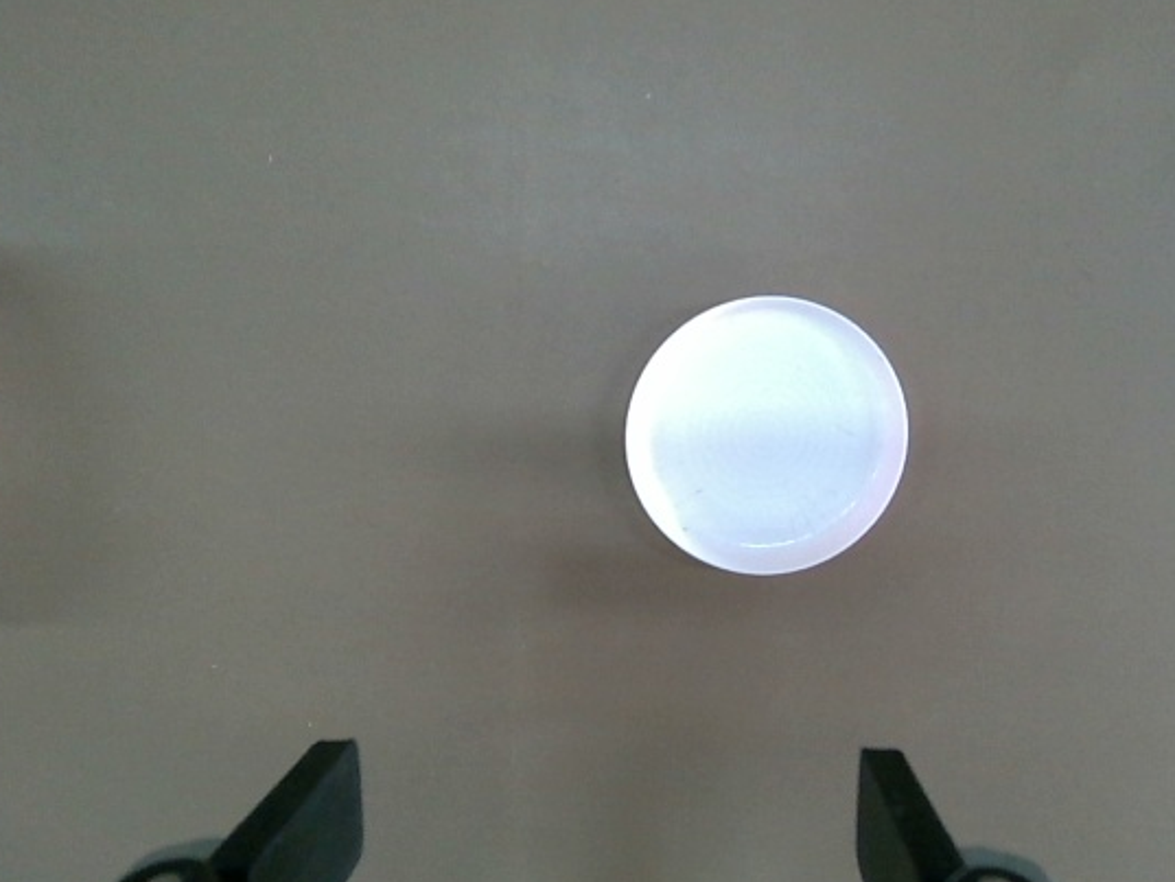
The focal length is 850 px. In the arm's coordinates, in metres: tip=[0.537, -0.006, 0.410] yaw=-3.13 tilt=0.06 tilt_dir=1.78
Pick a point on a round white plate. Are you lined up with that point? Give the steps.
Round white plate: at (764, 434)
Spot straight below the gripper: (642, 442)
Error right in the picture ≈ 0.081 m
Error up in the picture ≈ 0.003 m
Picture right, in the arm's axes = (cos(yaw), sin(yaw)) = (cos(-3.13), sin(-3.13)) = (-1.000, -0.012)
Picture up, in the arm's axes = (-sin(yaw), cos(yaw)) = (0.012, -1.000)
Move = error right × picture right + error up × picture up = 0.081 × (-1.000, -0.012) + 0.003 × (0.012, -1.000) = (-0.081, -0.004) m
New position = tip + move = (0.537, -0.006) + (-0.081, -0.004) = (0.456, -0.010) m
Length of the move = √((-0.081)² + (-0.004)²) = 0.081 m
Lined up (within 0.02 m)? 0.081 ≥ 0.02, so no
